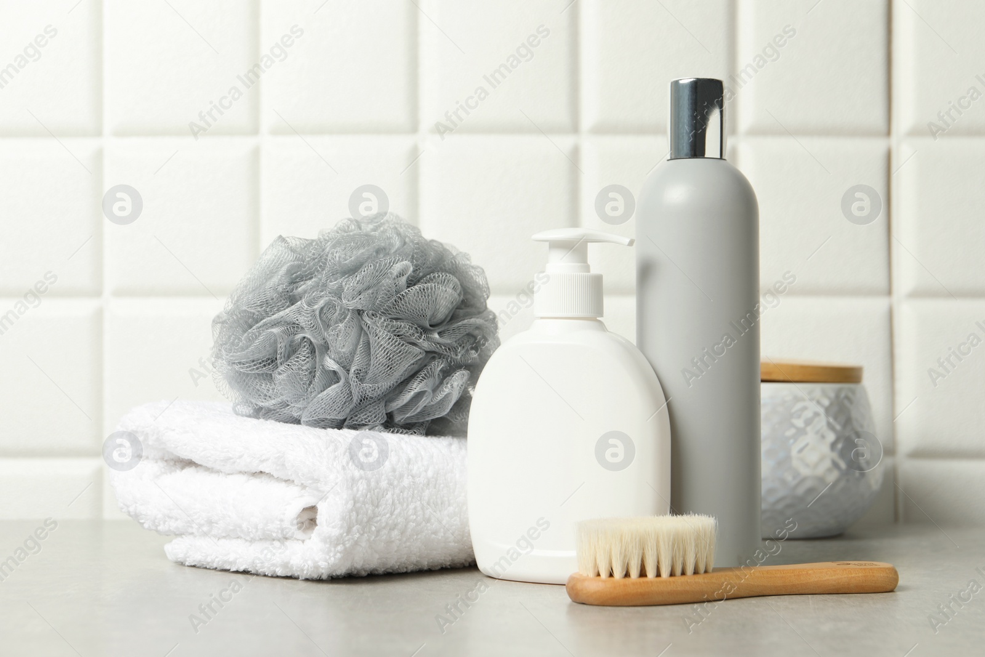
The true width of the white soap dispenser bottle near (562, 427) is 9 cm.
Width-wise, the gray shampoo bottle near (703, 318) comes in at 6 cm.
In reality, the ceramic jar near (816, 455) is 9 cm wide.
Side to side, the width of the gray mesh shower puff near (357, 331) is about 14 cm.
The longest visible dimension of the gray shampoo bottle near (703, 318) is 23 cm.
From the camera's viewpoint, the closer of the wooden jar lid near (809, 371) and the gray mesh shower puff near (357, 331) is the gray mesh shower puff.
